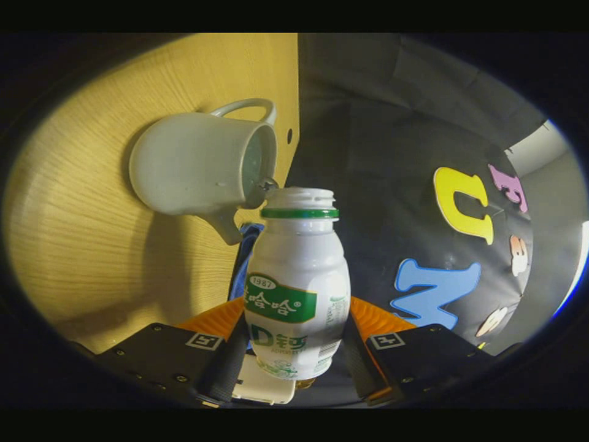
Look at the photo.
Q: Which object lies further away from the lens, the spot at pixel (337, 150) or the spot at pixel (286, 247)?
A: The spot at pixel (337, 150).
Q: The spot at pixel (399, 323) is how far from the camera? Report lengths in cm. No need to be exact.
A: 8 cm.
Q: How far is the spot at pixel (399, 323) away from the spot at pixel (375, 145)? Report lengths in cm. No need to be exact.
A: 59 cm.
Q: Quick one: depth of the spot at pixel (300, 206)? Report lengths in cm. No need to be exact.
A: 9 cm.
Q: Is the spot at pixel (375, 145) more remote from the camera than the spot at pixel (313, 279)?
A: Yep.
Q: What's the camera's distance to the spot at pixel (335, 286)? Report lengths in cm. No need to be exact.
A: 9 cm.
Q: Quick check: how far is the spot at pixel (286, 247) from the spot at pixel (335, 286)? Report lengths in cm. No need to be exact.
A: 3 cm.
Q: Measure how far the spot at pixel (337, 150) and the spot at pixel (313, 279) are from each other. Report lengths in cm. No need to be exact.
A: 56 cm.
